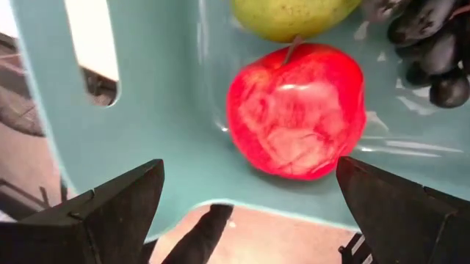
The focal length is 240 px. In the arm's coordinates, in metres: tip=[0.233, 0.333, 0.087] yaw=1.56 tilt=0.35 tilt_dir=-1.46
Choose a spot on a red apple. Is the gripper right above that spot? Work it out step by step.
Red apple: at (295, 110)
Spot straight below the gripper: (268, 146)
Error right in the image ~ 0.012 m
Error up in the image ~ 0.022 m
Image right, in the arm's axes = (cos(yaw), sin(yaw)) = (cos(1.56), sin(1.56)) = (0.011, 1.000)
Image up, in the arm's axes = (-sin(yaw), cos(yaw)) = (-1.000, 0.011)
Move = error right * image right + error up * image up = 0.012 * (0.011, 1.000) + 0.022 * (-1.000, 0.011) = (-0.022, 0.012) m
Target = tip + move = (0.233, 0.333) + (-0.022, 0.012) = (0.211, 0.345) m
Length of the move = sqrt((-0.022)**2 + 0.012**2) = 0.025 m
Lined up (within 0.02 m)? 0.025 >= 0.02, so no
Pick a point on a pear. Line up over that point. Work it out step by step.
Pear: at (294, 15)
Spot straight below the gripper: (268, 146)
Error right in the image ~ 0.006 m
Error up in the image ~ 0.065 m
Image right, in the arm's axes = (cos(yaw), sin(yaw)) = (cos(1.56), sin(1.56)) = (0.011, 1.000)
Image up, in the arm's axes = (-sin(yaw), cos(yaw)) = (-1.000, 0.011)
Move = error right * image right + error up * image up = 0.006 * (0.011, 1.000) + 0.065 * (-1.000, 0.011) = (-0.065, 0.007) m
Target = tip + move = (0.233, 0.333) + (-0.065, 0.007) = (0.168, 0.340) m
Length of the move = sqrt((-0.065)**2 + 0.007**2) = 0.065 m
Lined up to begin with (within 0.02 m)? 0.065 >= 0.02, so no
